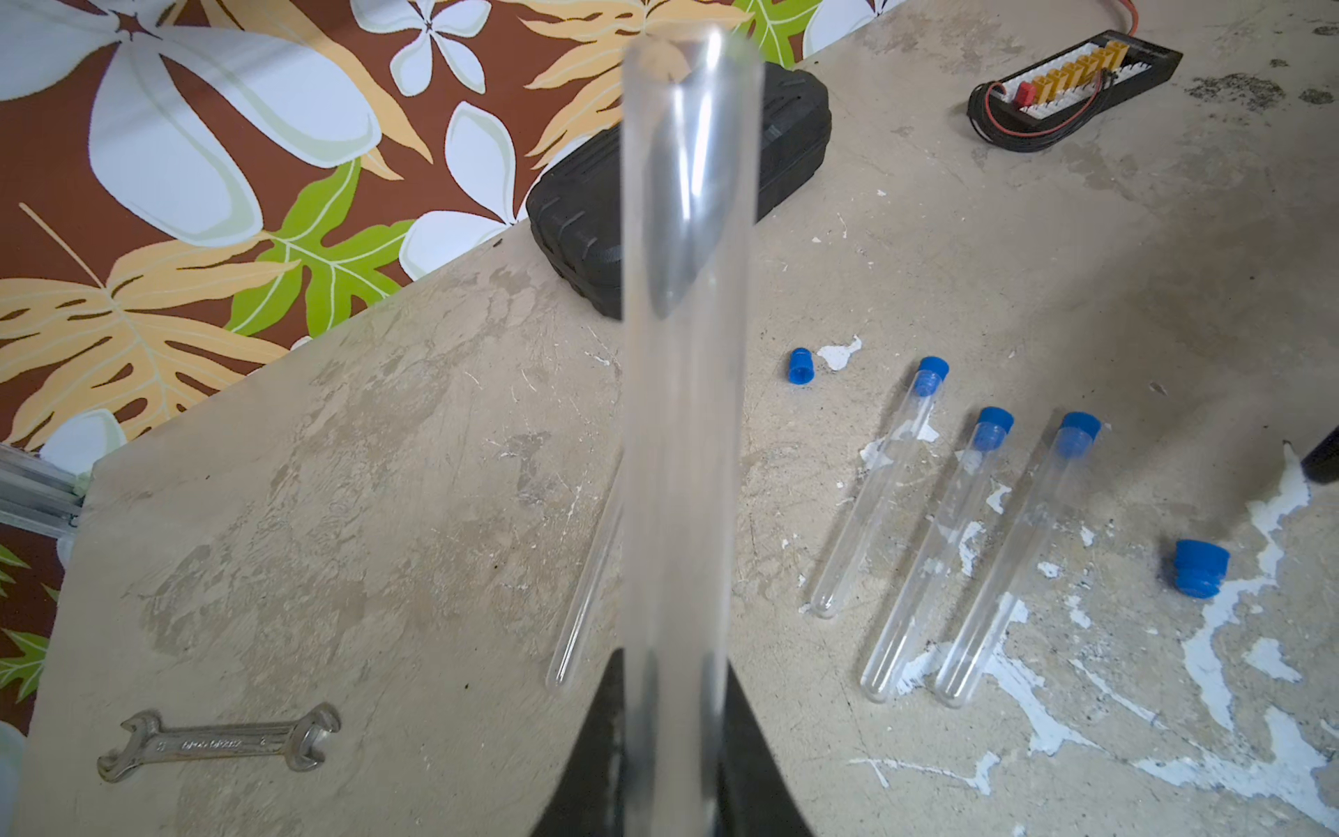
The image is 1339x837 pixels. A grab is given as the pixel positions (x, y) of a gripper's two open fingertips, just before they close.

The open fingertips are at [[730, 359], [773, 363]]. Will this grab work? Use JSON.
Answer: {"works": false, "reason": "misses"}

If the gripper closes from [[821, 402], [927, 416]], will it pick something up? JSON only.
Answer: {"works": false, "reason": "misses"}

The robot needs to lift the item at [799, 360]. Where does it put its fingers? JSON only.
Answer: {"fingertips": [[773, 368], [829, 370]]}

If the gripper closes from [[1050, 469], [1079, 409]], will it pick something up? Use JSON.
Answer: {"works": true}

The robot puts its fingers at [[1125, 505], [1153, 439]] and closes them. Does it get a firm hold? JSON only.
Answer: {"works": false, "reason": "misses"}

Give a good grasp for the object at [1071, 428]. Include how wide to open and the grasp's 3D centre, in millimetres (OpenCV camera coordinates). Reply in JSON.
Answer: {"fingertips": [[1031, 425], [1113, 458]], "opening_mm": 37, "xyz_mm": [218, 14, 253]}

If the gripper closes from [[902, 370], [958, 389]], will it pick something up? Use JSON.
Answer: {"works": true}

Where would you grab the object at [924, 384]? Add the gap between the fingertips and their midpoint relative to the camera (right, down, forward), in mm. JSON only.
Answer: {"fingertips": [[896, 373], [960, 394]], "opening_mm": 37, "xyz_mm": [160, -17, 288]}

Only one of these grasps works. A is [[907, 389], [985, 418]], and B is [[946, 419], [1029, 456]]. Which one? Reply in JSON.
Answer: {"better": "B", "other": "finger_hits_object"}

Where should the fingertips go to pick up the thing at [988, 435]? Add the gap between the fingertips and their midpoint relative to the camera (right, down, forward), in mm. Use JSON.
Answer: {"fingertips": [[952, 419], [1022, 453]], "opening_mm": 37, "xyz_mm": [180, 12, 264]}

